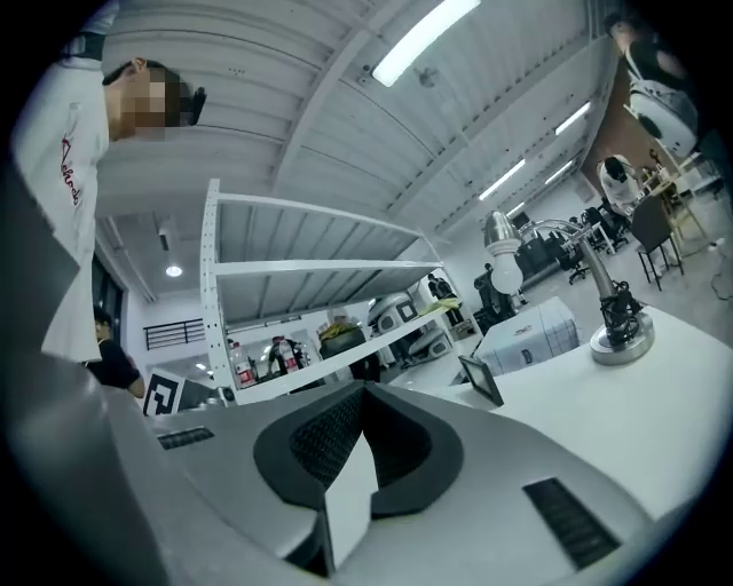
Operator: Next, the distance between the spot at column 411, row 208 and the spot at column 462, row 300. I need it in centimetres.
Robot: 228.1
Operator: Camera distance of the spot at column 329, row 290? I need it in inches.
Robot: 44.6
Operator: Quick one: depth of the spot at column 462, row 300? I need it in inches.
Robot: 62.2
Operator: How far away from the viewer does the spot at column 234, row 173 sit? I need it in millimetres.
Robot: 1251
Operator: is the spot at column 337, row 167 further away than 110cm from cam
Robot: yes
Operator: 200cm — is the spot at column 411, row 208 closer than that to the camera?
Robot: no
